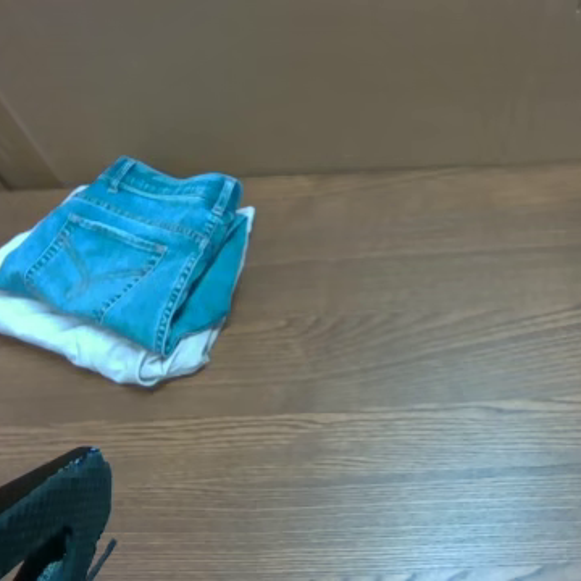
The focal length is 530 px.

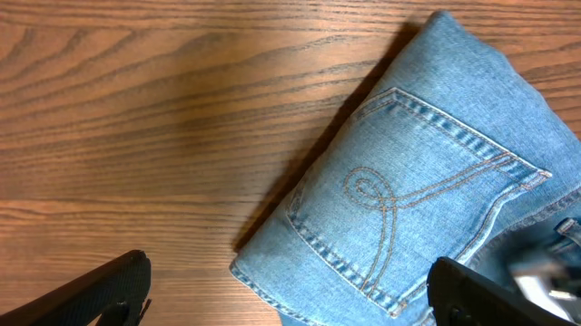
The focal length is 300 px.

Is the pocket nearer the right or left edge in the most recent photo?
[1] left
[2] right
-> 2
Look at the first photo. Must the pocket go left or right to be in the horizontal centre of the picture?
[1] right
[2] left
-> 1
